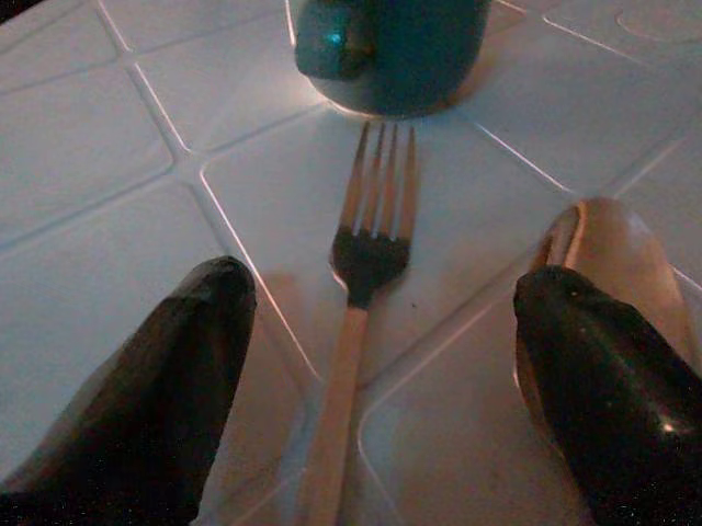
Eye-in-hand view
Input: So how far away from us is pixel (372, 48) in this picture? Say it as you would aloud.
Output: Fourteen centimetres
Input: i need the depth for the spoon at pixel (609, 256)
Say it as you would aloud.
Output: Eleven centimetres
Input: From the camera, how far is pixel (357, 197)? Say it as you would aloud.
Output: Fourteen centimetres
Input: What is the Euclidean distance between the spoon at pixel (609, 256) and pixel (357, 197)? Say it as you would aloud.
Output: Seven centimetres
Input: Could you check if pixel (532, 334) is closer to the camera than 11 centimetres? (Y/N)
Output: Y
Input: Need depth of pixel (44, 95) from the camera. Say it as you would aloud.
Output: Eighteen centimetres
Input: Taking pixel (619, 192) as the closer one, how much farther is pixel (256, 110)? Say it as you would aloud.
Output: Three centimetres
